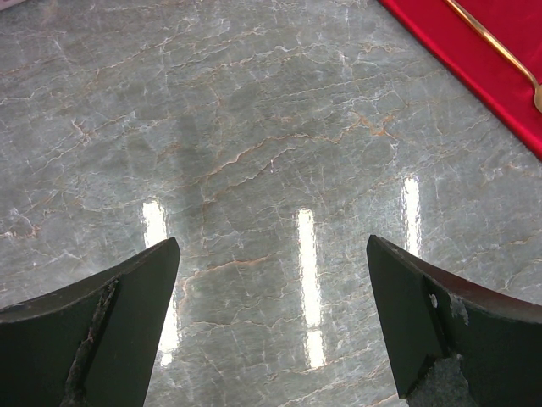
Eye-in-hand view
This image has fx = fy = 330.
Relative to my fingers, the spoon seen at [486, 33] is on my right.
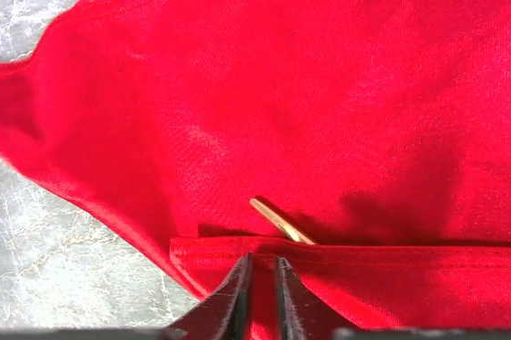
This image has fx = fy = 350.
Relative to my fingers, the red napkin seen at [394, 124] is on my right.
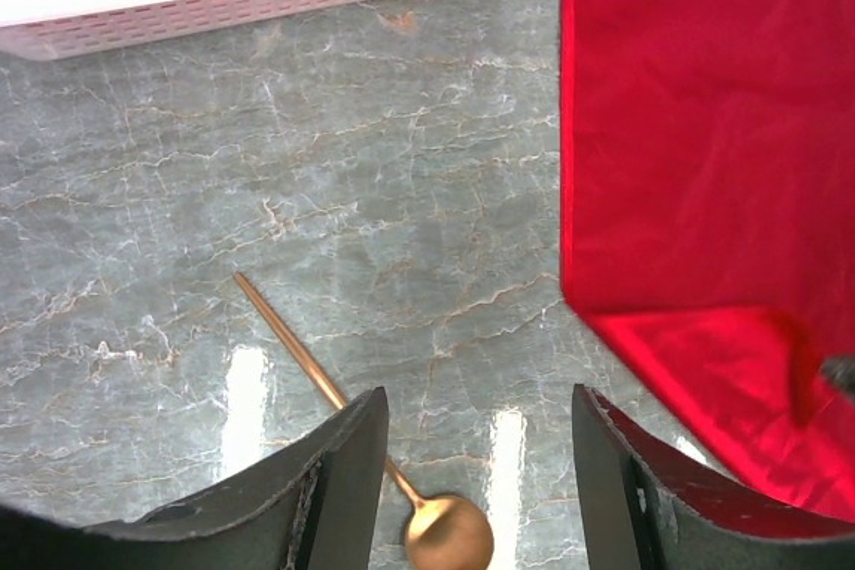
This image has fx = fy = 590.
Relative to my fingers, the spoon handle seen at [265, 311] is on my left.
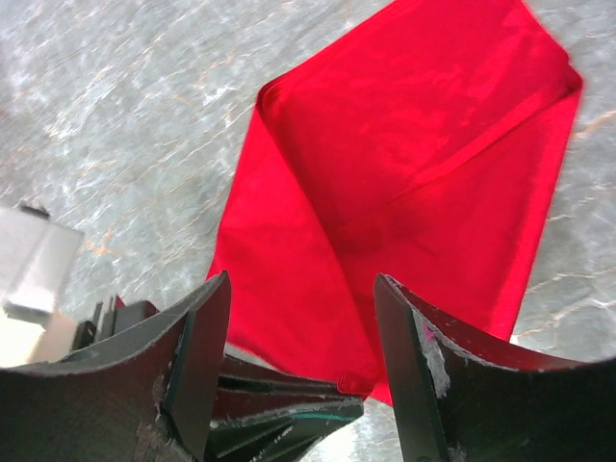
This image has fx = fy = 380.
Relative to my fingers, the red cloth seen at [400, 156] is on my right.
